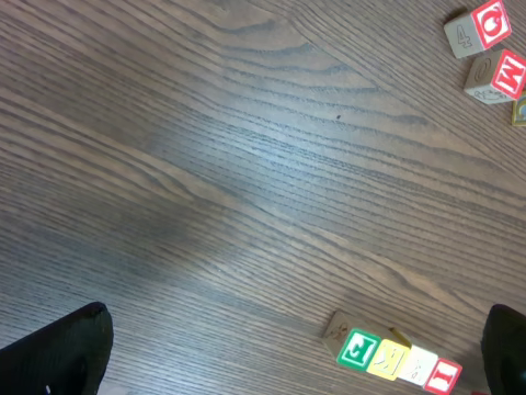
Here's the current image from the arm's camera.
If a visual-servo error is the pale block at (x=496, y=78)'s pixel position minus the green block at (x=363, y=341)'s, does the x part of that error point left or right?
A: right
B: left
A
Suppose someone at the camera is told the yellow block at (x=390, y=358) is leftward of the pale block at (x=496, y=78). Were they told the truth?
A: no
B: yes
B
Scanning this photo from top to bottom, which of the green block at (x=363, y=341) or the pale block at (x=496, y=78) do you reach last?
A: the green block
B: the pale block
A
